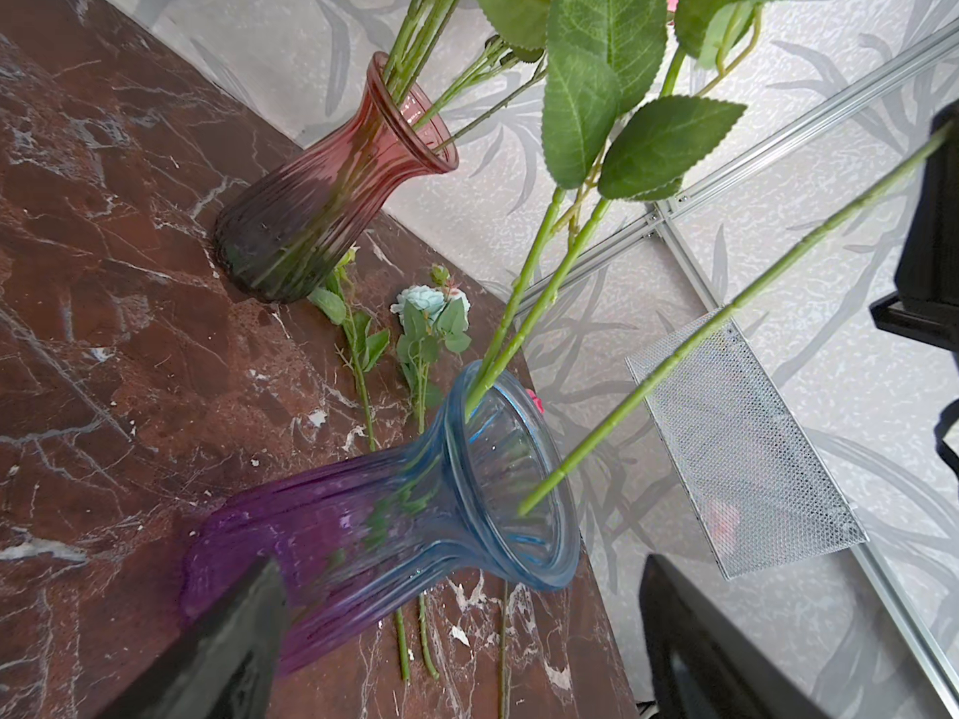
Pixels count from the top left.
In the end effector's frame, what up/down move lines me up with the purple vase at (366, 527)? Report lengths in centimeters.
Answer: down 9.6 centimeters
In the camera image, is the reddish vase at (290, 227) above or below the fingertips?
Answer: above
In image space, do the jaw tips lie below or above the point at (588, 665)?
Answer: above
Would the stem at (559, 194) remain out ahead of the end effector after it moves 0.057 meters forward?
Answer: yes
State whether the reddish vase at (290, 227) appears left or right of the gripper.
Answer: left
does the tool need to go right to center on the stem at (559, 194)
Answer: yes
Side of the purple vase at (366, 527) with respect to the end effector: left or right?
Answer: left
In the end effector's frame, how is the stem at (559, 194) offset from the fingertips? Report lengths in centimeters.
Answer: right 4.2 centimeters, up 4.9 centimeters and forward 12.5 centimeters
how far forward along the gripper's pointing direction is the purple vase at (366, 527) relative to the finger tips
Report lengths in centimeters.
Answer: 9.6 centimeters
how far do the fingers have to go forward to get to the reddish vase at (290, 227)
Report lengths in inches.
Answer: 12.6 inches
